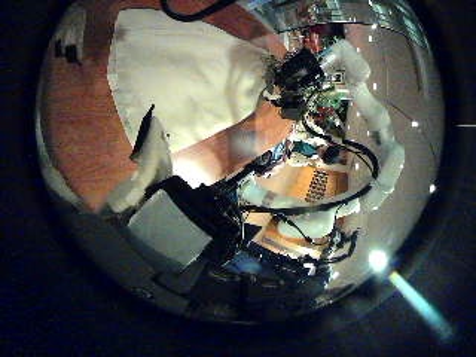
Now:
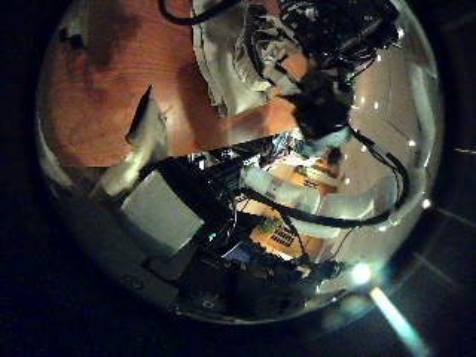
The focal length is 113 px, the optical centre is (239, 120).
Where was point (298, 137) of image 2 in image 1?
[297, 139]
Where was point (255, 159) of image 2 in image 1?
[249, 177]
